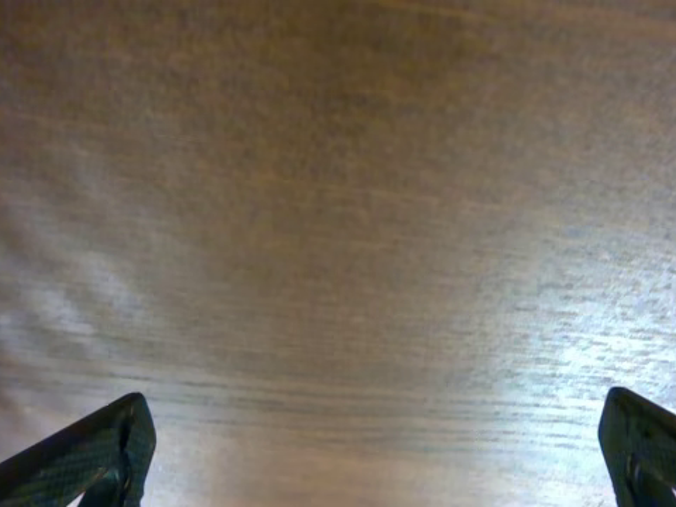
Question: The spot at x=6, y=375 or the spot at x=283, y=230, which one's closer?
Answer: I'd say the spot at x=283, y=230.

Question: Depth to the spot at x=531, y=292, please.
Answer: That's 15.8 centimetres.

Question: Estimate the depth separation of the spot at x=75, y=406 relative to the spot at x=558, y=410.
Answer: 2.9 centimetres, approximately.

